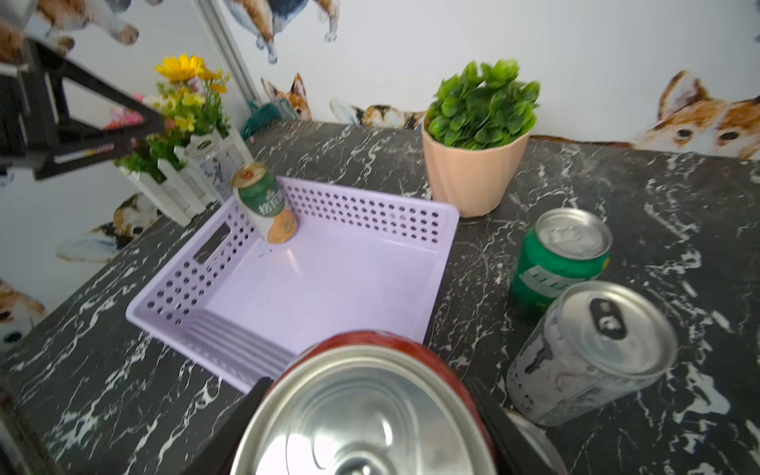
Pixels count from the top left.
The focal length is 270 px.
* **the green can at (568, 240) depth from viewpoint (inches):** 8.9
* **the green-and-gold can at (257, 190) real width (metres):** 0.061
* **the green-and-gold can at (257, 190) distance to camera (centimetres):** 38.0
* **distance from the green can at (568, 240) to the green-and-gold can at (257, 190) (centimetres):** 36.9
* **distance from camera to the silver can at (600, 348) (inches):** 5.9
